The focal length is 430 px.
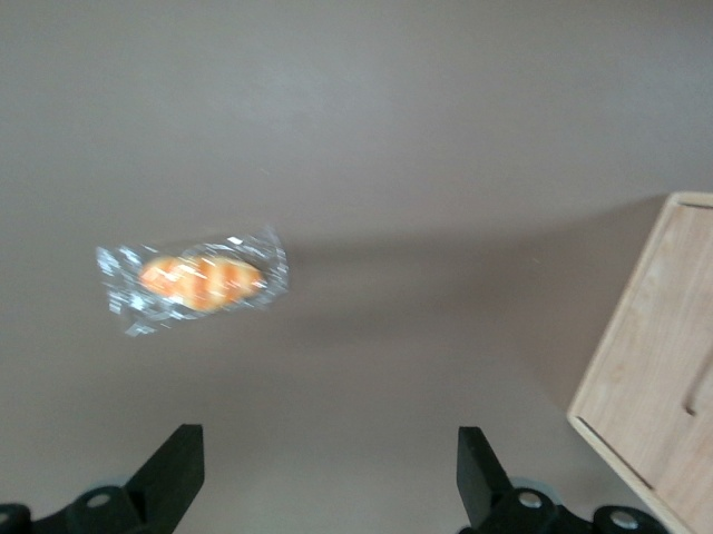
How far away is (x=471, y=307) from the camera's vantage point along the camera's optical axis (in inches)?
22.04

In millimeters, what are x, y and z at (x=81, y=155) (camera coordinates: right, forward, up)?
(-303, 468, 129)

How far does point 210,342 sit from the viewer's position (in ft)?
1.744

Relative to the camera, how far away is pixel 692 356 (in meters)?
0.455

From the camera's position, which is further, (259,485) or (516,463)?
(516,463)

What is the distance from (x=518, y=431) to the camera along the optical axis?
0.616 metres

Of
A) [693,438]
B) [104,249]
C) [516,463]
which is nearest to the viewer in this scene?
[693,438]

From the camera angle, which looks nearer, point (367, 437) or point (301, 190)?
point (301, 190)

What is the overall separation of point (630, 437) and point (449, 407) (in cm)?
21.3

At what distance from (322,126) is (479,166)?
19.2 centimetres

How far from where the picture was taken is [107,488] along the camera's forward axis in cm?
10.8

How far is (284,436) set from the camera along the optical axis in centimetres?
57.5

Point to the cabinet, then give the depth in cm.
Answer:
[658, 378], 48.6 cm

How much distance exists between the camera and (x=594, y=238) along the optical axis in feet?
1.819

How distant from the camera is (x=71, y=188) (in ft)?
1.557

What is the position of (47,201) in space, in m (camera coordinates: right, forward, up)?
(-0.346, 0.475, 0.079)

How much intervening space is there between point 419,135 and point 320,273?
200mm

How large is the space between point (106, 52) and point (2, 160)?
16.2 cm
